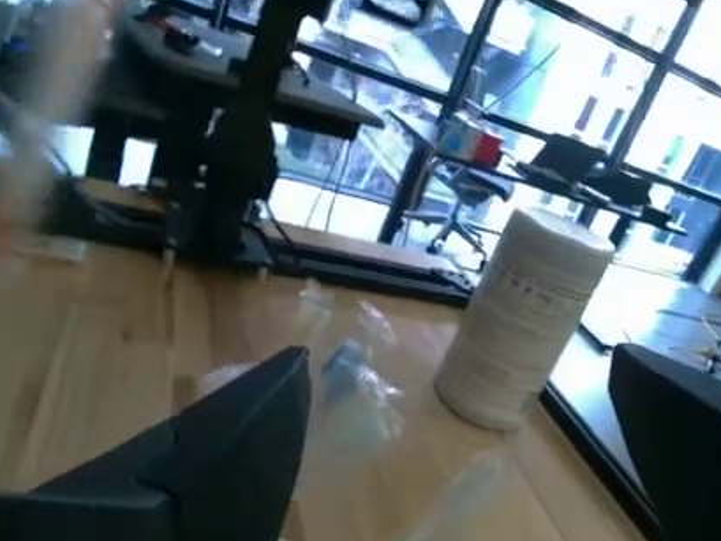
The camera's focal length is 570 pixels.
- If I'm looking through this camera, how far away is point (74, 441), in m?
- Maybe 0.402 metres.
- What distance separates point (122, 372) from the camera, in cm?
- I'd estimate 47.8 centimetres.
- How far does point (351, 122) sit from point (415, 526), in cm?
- Around 88.1 centimetres, point to point.
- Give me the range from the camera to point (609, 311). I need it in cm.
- About 375.0 centimetres from the camera.
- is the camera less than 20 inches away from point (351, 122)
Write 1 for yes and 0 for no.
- 0
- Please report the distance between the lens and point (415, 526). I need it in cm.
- Its depth is about 43.0 centimetres.
